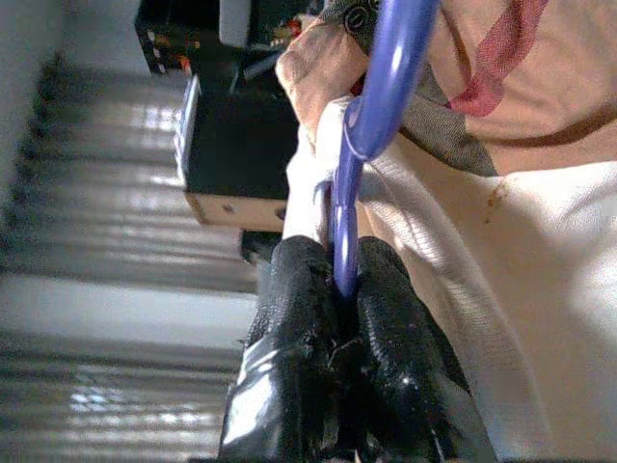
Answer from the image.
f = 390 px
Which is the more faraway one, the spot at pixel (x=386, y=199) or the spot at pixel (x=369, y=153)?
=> the spot at pixel (x=386, y=199)
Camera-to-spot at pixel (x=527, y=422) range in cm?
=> 7.6 cm
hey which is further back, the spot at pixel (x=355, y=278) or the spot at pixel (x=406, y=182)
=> the spot at pixel (x=406, y=182)
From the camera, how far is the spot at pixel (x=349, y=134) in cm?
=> 6.2 cm
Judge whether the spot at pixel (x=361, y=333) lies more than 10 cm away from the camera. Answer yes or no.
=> no
